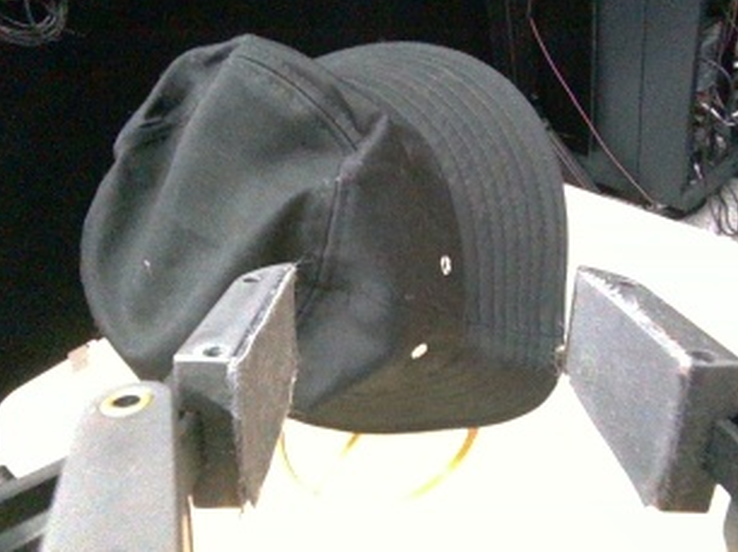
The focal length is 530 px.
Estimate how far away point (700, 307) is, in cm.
39.4
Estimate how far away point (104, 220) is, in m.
0.280
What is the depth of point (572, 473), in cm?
32.4
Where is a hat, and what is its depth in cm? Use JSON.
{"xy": [358, 162], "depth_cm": 21.5}
